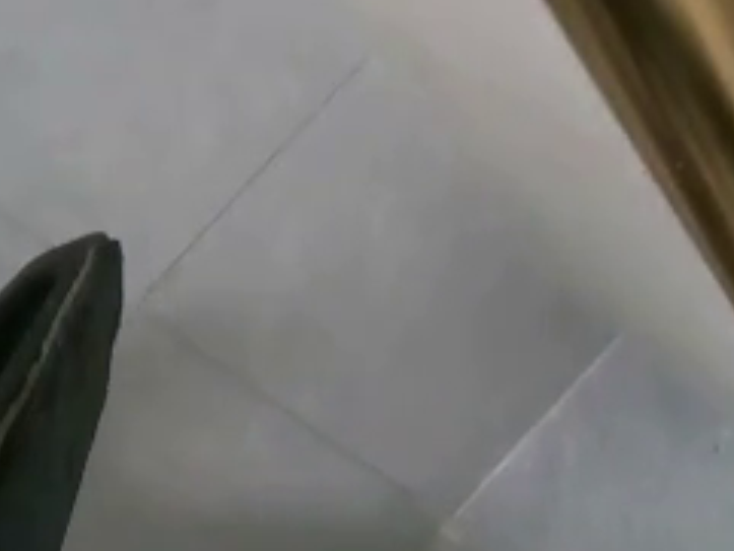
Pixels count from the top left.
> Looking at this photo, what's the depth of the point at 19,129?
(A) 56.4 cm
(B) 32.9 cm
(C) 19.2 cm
A
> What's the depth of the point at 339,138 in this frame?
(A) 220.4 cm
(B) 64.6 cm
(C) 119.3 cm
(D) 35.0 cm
B
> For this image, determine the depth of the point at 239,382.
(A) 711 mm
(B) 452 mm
A
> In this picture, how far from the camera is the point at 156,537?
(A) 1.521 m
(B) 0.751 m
B
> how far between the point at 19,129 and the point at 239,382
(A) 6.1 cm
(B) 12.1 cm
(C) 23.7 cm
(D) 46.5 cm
C
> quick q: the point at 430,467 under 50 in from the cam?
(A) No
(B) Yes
B
